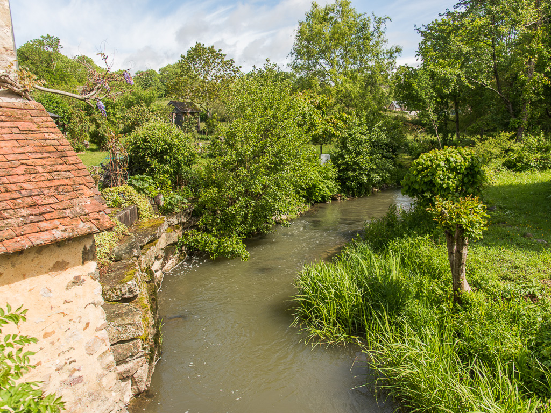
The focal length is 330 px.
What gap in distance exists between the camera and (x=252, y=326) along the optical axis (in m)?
7.03

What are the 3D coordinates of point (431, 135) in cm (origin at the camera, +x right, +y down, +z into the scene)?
(1140, -516, 2428)

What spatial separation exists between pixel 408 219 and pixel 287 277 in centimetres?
394

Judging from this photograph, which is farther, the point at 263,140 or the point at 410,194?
the point at 263,140

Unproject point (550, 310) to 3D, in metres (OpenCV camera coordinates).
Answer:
(4.28, 1.61, 5.17)

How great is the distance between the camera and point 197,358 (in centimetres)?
612

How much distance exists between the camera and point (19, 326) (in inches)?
147

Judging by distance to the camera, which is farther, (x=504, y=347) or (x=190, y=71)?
(x=190, y=71)

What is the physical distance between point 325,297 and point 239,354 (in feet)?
6.59

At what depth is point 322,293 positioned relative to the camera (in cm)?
689

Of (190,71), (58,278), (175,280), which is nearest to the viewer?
(58,278)

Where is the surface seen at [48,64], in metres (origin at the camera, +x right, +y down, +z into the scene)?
(-33.84, -21.25, 50.36)

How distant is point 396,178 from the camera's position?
21.4 meters

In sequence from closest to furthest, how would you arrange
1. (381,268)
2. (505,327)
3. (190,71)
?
1. (505,327)
2. (381,268)
3. (190,71)

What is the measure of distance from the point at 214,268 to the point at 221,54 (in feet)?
68.1

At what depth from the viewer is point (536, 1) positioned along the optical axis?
16.5m

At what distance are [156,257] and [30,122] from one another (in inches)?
187

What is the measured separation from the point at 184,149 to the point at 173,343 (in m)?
7.58

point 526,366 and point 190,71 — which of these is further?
point 190,71

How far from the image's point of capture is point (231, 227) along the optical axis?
1095 centimetres

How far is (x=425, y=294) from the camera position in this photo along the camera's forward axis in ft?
20.2

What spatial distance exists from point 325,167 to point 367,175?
11.1 feet

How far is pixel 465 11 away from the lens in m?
23.5
